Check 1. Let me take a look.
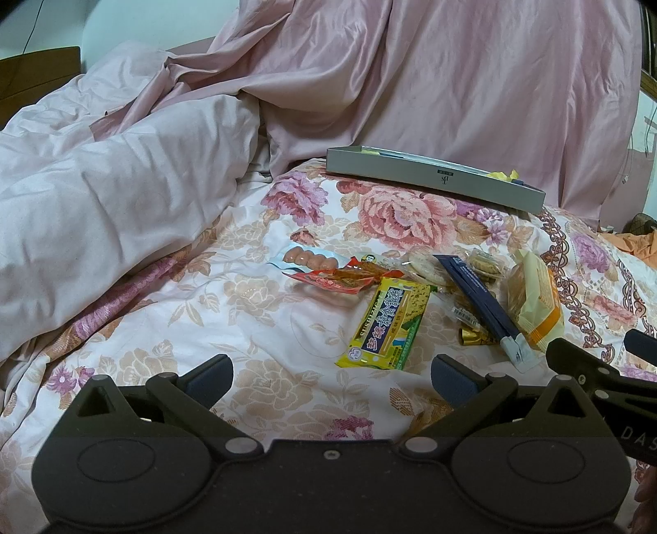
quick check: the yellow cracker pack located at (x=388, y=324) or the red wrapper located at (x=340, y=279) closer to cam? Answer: The yellow cracker pack.
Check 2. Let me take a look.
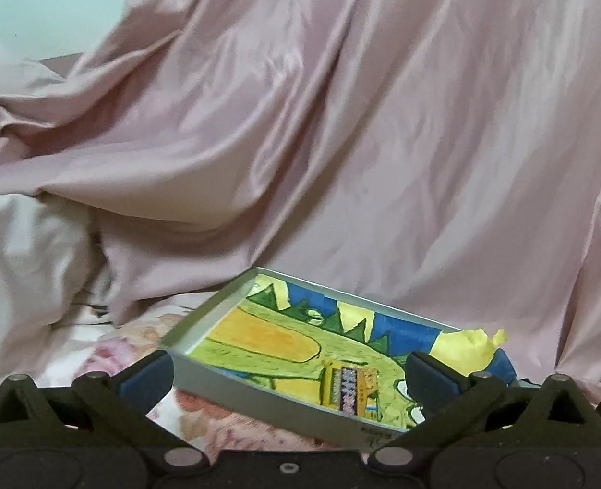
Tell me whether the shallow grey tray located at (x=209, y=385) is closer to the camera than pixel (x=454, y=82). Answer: Yes.
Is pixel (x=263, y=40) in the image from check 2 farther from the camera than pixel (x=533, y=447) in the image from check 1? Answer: Yes.
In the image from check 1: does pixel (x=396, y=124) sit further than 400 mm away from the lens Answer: Yes.
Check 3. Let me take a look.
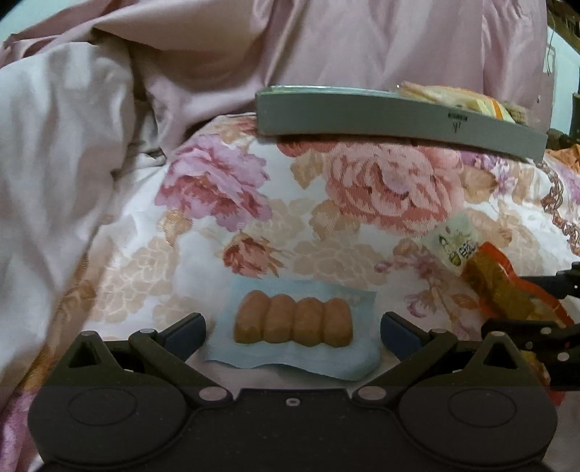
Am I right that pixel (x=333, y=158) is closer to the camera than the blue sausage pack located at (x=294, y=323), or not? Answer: No.
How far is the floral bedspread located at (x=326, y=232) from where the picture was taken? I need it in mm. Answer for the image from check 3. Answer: ~213 mm.
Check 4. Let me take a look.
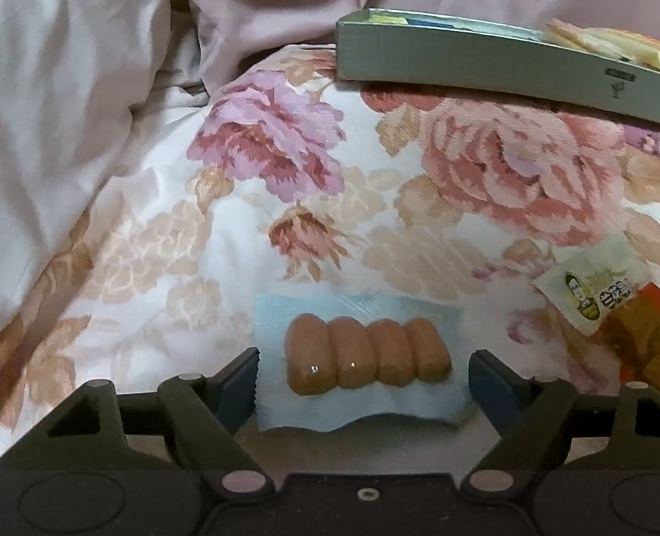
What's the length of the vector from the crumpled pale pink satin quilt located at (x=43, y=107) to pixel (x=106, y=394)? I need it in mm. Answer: ~162 mm.
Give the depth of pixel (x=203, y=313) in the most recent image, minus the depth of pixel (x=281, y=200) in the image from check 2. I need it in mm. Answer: -257 mm.
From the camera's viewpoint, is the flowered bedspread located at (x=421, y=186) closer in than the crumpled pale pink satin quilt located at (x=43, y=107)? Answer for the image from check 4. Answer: No.
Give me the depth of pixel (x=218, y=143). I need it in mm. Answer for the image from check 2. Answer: ~354 mm.
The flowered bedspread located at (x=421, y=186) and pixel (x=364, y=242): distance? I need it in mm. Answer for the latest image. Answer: ~58 mm.
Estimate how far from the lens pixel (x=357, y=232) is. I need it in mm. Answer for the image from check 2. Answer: ~536 mm.
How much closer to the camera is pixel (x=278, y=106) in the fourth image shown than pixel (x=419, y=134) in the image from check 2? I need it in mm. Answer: 248 mm.
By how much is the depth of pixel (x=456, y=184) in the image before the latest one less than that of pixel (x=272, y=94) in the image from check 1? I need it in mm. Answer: 193 mm.
